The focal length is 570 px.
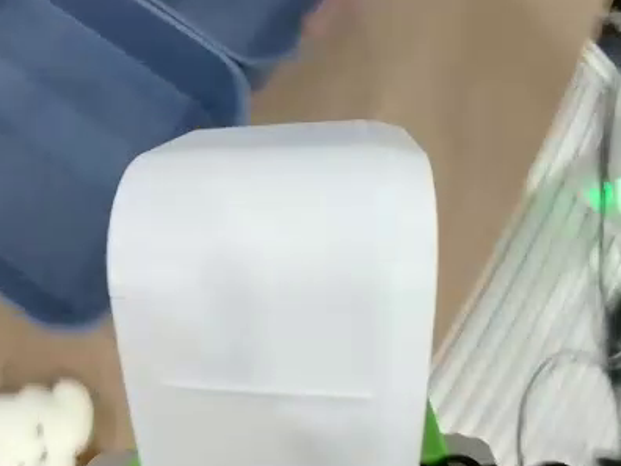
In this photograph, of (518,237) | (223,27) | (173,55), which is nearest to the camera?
(173,55)

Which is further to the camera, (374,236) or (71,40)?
(71,40)

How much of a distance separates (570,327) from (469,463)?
2.182 ft

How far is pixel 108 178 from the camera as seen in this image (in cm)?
39.7

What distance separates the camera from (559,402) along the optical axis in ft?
2.218

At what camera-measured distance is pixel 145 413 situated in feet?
0.286

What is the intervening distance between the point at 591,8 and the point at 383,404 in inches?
25.45

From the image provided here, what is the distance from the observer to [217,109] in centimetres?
40.3

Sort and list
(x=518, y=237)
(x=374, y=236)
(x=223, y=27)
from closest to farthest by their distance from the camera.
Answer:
(x=374, y=236) → (x=223, y=27) → (x=518, y=237)

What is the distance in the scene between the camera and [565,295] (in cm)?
69.0

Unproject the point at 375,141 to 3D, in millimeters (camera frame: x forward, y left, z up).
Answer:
(86, -10, 14)

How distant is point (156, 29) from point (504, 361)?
53.9 centimetres

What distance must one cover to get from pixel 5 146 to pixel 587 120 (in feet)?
2.380

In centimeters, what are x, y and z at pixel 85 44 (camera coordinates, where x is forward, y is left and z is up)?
(39.9, 17.1, 14.6)

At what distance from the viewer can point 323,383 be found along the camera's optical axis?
82 millimetres

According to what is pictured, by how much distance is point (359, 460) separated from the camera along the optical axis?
0.085 m

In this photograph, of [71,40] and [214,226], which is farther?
[71,40]

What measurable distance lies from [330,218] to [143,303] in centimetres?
3.1

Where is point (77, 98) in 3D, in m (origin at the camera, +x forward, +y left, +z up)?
(0.395, 0.174, 0.102)

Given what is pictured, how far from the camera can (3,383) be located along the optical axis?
0.364m

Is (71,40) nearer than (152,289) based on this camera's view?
No

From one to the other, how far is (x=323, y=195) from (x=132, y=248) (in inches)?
1.15

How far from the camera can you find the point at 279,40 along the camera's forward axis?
44.6 centimetres
